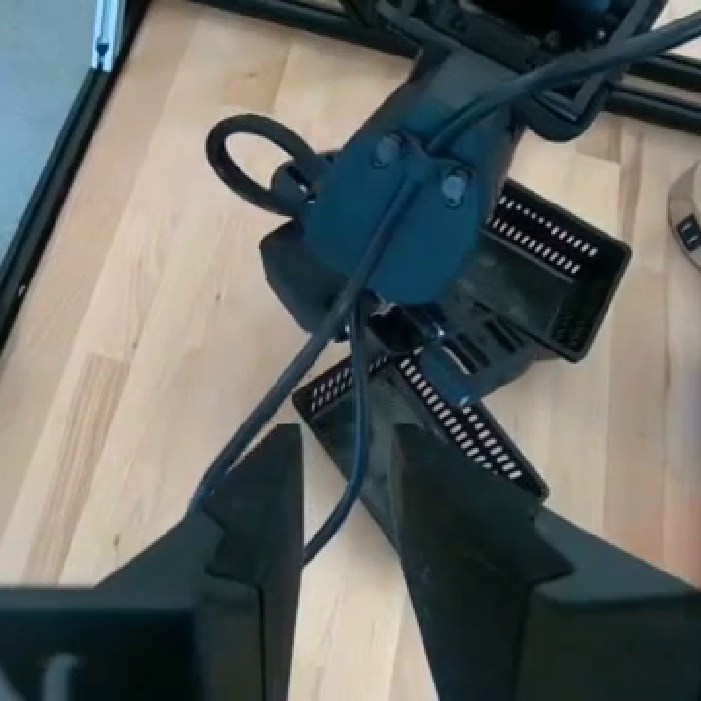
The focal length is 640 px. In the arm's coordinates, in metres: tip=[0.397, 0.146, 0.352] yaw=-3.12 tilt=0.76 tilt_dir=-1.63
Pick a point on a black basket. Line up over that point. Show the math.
Black basket: at (326, 419)
Where the gripper would land: (247, 576)
Offset right in the picture ≈ 0.050 m
Offset up in the picture ≈ 0.100 m
Picture right, in the arm's axes = (cos(yaw), sin(yaw)) = (cos(-3.12), sin(-3.12)) = (-1.000, -0.022)
Picture up, in the arm's axes = (-sin(yaw), cos(yaw)) = (0.022, -1.000)
Move = offset right × picture right + offset up × picture up = 0.050 × (-1.000, -0.022) + 0.100 × (0.022, -1.000) = (-0.048, -0.101) m
Goal = tip + move = (0.397, 0.146) + (-0.048, -0.101) = (0.349, 0.045) m
Length of the move = √((-0.048)² + (-0.101)²) = 0.112 m
Lined up to begin with (within 0.02 m)? 0.112 ≥ 0.02, so no
